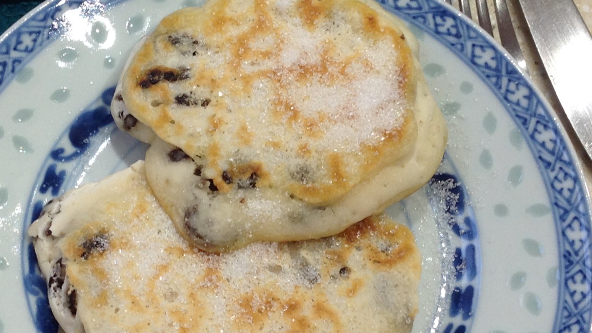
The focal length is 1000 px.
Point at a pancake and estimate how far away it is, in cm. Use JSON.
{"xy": [279, 107], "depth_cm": 31.5}
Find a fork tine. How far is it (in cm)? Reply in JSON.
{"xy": [504, 15], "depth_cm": 38.6}
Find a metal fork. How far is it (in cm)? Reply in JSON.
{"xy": [482, 4], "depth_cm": 38.4}
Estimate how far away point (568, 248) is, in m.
0.336
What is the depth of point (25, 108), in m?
0.348
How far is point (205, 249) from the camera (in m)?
0.314
